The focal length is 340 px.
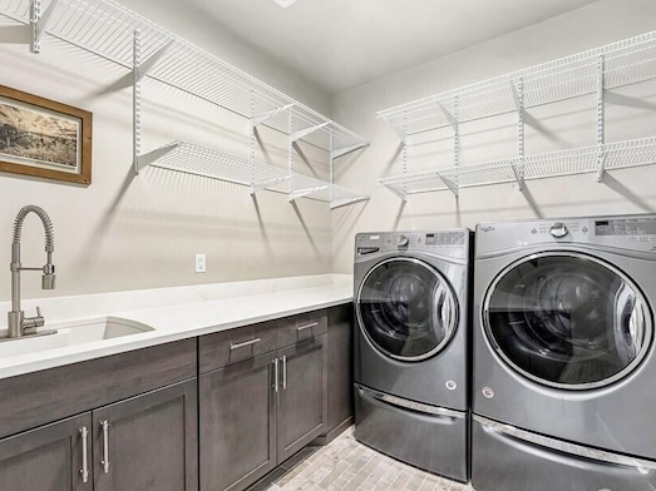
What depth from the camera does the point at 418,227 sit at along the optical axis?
268 cm

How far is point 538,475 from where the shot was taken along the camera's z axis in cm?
147

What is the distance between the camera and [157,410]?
3.88 feet

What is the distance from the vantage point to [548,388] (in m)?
1.49

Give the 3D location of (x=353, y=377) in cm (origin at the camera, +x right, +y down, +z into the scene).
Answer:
(16, 85, 219)

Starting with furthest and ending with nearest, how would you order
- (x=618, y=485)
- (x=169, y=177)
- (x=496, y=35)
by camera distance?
(x=496, y=35)
(x=169, y=177)
(x=618, y=485)

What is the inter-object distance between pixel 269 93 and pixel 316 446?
2278 millimetres

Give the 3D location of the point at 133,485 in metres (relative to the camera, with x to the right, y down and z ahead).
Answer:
(-0.65, 0.81, 1.11)

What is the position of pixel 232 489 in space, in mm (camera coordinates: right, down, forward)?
(-408, 1039, 1423)

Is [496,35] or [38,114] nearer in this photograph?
[38,114]

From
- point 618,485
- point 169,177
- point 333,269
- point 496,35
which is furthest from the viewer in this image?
point 333,269

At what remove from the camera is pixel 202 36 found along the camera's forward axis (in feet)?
6.78

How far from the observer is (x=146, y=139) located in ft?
5.81

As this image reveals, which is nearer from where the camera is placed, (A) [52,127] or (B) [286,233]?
(A) [52,127]

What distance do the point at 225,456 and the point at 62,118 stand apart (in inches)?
63.1

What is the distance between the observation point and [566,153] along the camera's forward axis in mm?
1851

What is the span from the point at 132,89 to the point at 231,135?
63 centimetres

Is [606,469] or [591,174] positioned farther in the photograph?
[591,174]

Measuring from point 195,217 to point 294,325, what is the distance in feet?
2.85

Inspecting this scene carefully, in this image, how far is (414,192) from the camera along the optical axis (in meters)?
2.71

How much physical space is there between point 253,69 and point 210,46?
1.21 feet

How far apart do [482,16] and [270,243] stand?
1996 mm

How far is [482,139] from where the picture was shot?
2.45 metres
